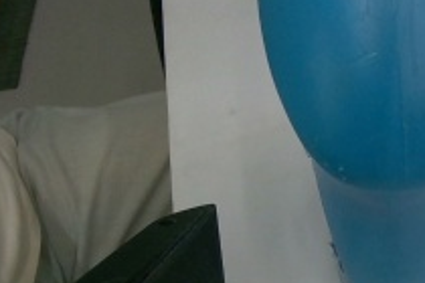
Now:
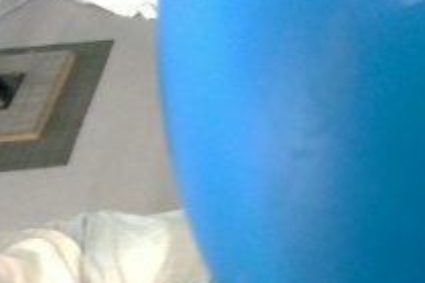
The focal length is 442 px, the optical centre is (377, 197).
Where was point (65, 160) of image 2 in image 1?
[15, 83]
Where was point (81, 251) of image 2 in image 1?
[16, 142]
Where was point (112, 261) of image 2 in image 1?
[51, 150]
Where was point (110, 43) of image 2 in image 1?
out of view
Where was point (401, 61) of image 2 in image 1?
out of view
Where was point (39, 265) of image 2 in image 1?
out of view
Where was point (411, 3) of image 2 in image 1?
out of view
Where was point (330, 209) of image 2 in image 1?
out of view
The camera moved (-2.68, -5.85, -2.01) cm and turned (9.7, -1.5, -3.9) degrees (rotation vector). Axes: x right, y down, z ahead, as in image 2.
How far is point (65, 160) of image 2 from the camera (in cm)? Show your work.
Same point in image 1: (15, 83)
Lens distortion: too large to triangulate
Estimated depth ≈ 119.6 cm
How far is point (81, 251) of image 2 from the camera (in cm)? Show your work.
Same point in image 1: (16, 142)
Lens distortion: too large to triangulate
Estimated depth ≈ 43.8 cm
